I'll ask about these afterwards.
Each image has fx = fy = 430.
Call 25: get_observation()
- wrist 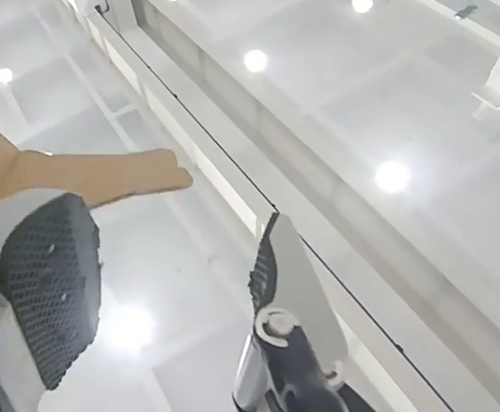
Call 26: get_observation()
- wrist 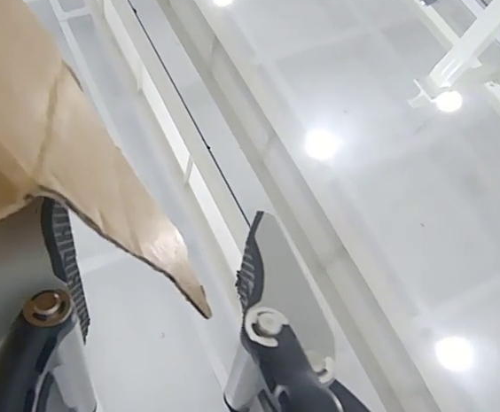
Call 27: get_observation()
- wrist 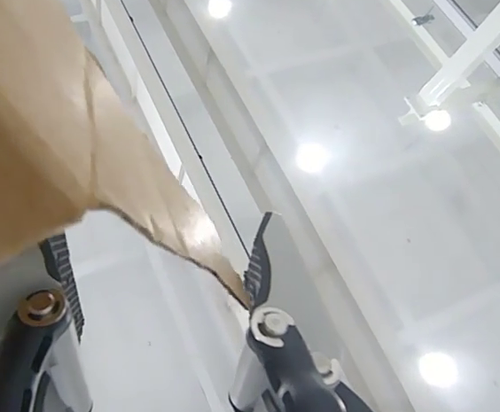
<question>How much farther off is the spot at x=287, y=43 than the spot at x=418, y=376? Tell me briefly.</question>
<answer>Depth difference is 1.02m.</answer>
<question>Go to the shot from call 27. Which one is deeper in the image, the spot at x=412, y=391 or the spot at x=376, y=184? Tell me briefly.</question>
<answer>The spot at x=376, y=184, it's more distant.</answer>
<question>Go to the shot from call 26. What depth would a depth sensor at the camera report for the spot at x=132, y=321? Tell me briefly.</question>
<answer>The camera is 3.96m from the spot at x=132, y=321.</answer>
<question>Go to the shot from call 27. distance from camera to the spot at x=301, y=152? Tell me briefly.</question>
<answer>It's roughly 4.37m from the lens.</answer>
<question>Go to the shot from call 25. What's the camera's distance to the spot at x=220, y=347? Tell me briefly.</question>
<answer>Roughly 4.34m from the viewpoint.</answer>
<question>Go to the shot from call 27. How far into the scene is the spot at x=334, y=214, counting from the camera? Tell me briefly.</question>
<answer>4.20m or so.</answer>
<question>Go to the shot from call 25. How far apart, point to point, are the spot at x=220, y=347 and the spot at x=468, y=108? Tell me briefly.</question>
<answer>3.25m or so.</answer>
